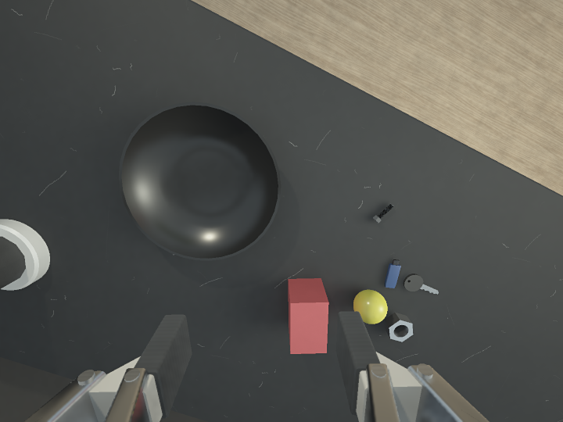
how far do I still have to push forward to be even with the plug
0.219 m

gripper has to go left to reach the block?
Nope

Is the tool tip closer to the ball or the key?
The ball

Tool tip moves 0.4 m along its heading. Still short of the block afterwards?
Nope

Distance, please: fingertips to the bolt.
0.259 m

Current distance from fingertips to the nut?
0.340 m

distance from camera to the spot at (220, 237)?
0.331 m

